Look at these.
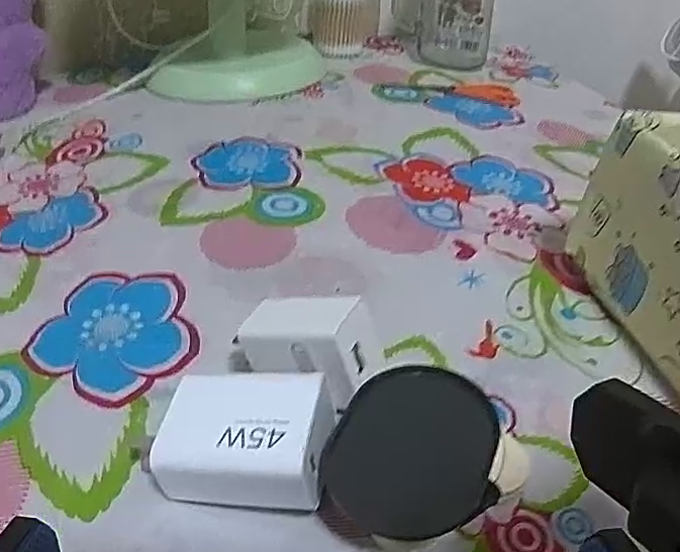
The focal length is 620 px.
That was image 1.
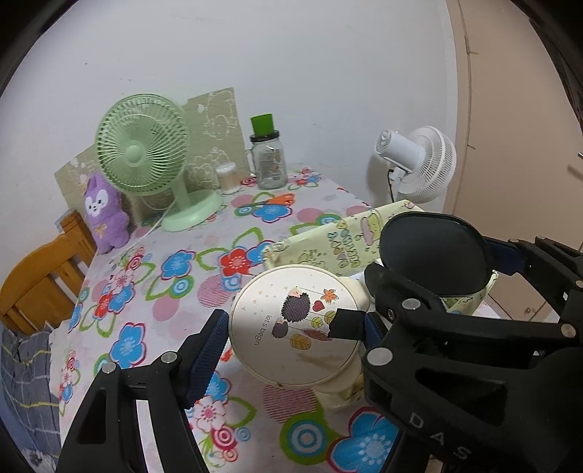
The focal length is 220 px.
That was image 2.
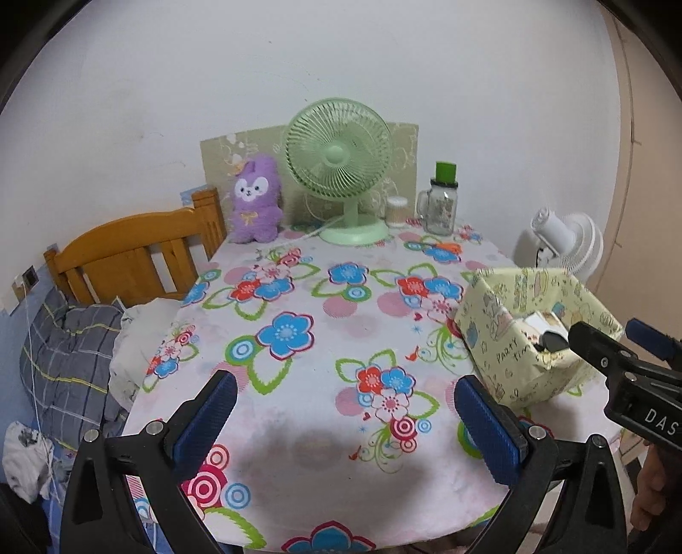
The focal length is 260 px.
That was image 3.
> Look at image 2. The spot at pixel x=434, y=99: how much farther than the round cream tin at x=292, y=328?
approx. 22.2 inches
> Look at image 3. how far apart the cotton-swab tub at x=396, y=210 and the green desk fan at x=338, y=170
approx. 9.7 inches
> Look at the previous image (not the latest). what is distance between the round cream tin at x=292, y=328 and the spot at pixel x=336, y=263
approx. 6.2 inches
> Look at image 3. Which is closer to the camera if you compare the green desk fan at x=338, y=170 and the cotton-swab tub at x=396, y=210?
the green desk fan
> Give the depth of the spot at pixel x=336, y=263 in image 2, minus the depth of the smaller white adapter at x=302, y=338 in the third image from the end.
1.5 inches
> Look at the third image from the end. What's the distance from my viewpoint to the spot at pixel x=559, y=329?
approx. 11.8 inches
